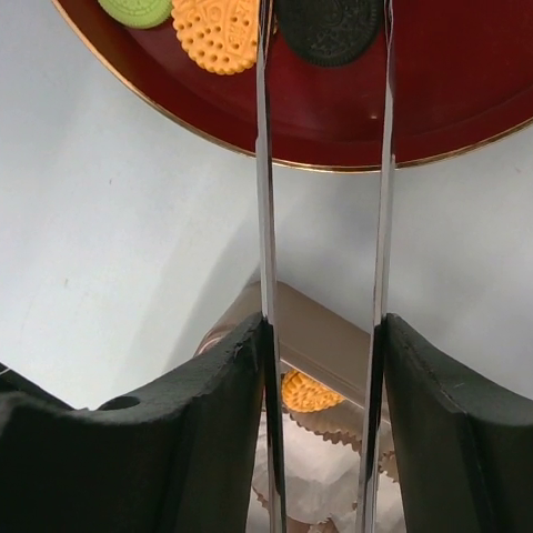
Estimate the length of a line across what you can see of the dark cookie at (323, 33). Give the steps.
True size ≈ 4.1 cm
Opposite edges: (281, 33), (376, 33)
Size in the image = 376 - 281 = 95 px
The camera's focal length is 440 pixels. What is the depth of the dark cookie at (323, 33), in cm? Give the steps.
Depth = focal length * true size / size in the image = 440 * 4.1 / 95 = 19.0 cm
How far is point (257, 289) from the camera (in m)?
0.235
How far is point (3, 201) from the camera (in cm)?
25.8
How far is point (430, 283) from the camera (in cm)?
23.2
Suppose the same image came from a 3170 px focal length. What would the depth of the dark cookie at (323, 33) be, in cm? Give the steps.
Depth = focal length * true size / size in the image = 3170 * 4.1 / 95 = 136.8 cm
